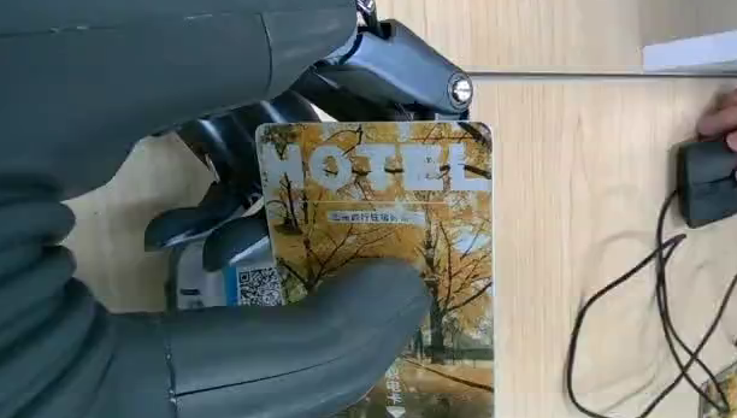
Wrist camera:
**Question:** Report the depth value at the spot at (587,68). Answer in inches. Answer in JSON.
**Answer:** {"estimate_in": 10.5}

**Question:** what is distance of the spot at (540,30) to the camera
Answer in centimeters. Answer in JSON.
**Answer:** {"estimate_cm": 24.6}

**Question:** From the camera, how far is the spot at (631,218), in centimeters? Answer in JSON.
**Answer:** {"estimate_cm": 30.2}

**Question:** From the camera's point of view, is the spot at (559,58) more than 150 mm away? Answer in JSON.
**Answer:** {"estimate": true}

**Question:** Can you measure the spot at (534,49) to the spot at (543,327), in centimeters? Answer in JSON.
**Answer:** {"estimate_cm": 14.5}

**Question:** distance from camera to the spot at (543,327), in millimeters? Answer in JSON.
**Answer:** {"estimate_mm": 269}

